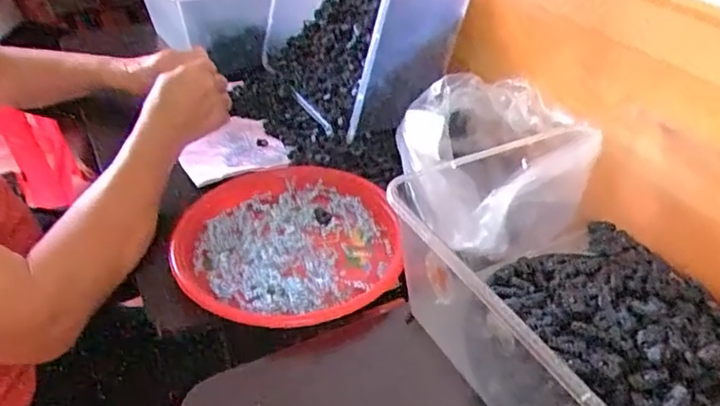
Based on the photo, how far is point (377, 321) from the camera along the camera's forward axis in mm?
546

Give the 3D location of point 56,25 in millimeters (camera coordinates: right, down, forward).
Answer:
(-829, -483, 1616)

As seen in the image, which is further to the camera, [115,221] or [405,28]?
[405,28]

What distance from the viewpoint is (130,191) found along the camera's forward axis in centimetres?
62.6

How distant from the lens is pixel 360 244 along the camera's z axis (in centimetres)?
63.3

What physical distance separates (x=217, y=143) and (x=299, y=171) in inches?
6.14

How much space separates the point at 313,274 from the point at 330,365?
10.0 centimetres

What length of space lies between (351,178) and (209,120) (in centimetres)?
17.4

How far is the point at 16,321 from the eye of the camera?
20.36 inches

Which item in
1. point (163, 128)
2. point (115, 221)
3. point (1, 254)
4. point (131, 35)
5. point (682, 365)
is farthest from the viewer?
point (131, 35)

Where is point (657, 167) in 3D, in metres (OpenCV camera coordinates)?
(0.304, -0.036, 0.604)

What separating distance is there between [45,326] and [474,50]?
2.014 feet

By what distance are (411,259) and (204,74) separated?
31.2 cm

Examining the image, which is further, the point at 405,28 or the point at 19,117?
the point at 19,117

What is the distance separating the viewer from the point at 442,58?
2.528ft

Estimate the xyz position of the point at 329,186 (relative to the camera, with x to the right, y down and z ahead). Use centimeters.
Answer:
(-3.6, -1.9, 69.6)

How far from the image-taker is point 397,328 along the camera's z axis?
1.766ft

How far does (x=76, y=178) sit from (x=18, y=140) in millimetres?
323

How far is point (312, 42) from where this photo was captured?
90.9 centimetres

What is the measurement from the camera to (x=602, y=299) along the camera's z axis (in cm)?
50.9

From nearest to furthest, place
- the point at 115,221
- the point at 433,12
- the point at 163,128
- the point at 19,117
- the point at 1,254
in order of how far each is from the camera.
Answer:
the point at 1,254 < the point at 115,221 < the point at 163,128 < the point at 433,12 < the point at 19,117

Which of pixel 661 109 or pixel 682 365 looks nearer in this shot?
pixel 682 365

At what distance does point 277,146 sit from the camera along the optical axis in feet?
2.594
